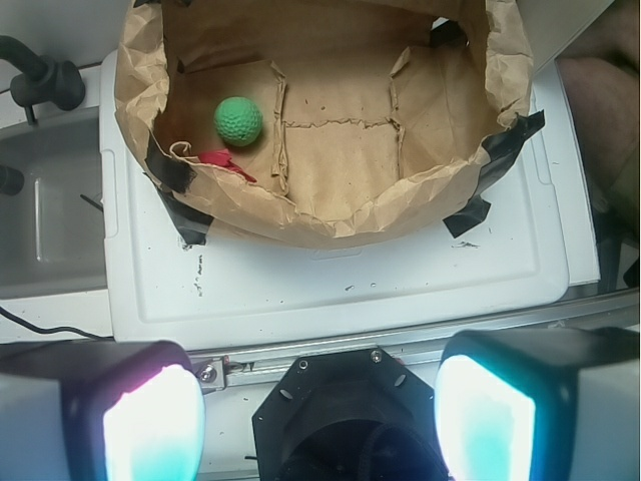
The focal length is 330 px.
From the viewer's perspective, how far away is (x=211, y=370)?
0.923 feet

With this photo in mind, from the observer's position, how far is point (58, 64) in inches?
11.83

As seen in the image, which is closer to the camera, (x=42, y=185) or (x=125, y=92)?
(x=125, y=92)

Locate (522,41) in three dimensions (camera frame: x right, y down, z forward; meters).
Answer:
(0.138, -0.129, 0.193)

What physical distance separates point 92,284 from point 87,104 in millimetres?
186

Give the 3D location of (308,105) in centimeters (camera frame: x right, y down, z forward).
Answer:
(0.4, -12.8, 30.2)

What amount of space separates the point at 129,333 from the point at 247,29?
0.289 m

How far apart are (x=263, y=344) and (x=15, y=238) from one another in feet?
0.937

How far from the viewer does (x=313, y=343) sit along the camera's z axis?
0.285m

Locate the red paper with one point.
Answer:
(223, 160)

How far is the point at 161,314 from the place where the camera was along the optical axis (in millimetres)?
292

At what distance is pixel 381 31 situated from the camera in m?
0.293

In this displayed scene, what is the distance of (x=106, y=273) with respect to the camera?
1.009 ft

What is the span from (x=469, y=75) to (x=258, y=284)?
0.260 meters

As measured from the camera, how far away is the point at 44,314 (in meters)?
0.306

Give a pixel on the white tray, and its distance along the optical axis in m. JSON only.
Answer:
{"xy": [331, 291], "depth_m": 0.288}

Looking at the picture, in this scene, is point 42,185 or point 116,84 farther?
point 42,185

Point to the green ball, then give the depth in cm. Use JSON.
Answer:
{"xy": [239, 120], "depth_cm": 26.9}

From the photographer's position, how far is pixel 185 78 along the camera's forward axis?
0.990 feet

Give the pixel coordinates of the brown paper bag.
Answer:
[331, 215]

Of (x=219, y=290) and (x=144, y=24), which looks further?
(x=219, y=290)
